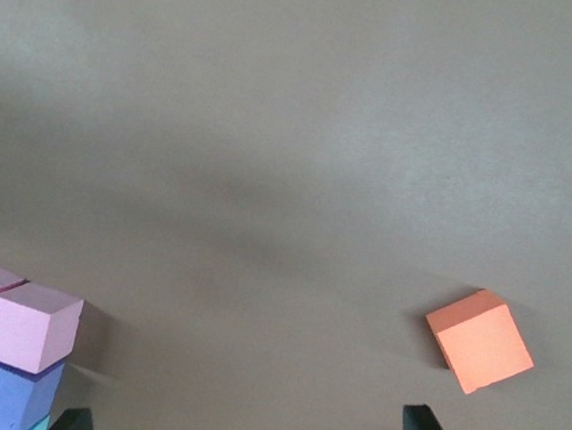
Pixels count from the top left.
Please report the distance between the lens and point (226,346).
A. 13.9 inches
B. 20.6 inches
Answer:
B. 20.6 inches
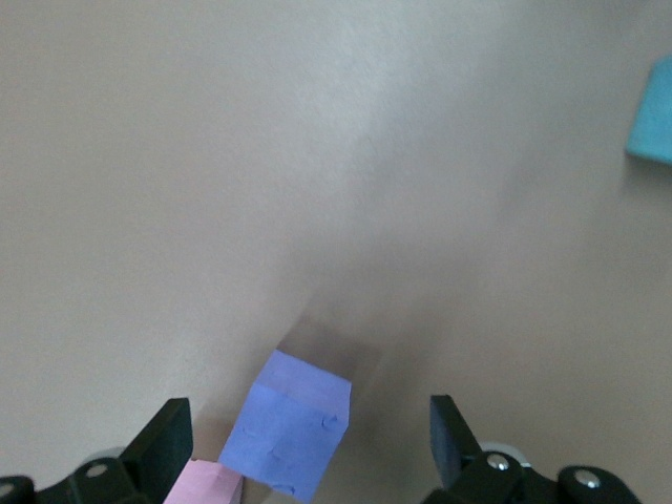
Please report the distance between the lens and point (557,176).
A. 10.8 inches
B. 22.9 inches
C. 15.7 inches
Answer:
A. 10.8 inches
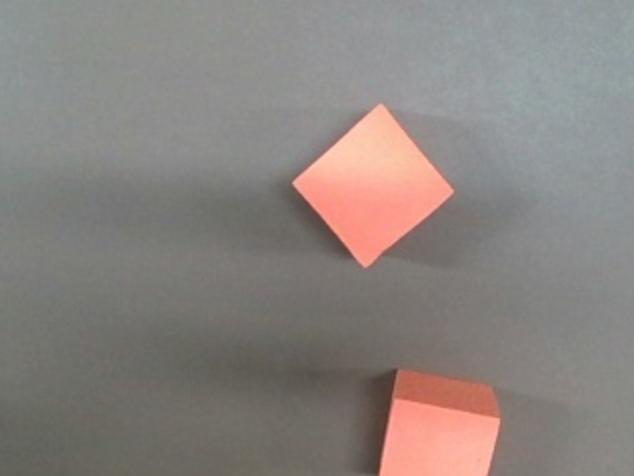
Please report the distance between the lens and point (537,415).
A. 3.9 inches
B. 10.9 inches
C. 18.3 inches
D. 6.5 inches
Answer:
C. 18.3 inches
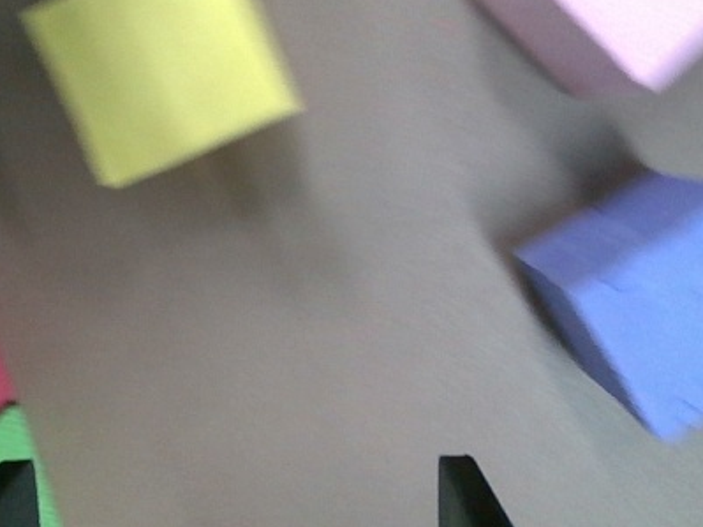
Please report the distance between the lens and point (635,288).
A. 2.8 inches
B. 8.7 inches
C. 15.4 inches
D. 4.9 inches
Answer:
B. 8.7 inches
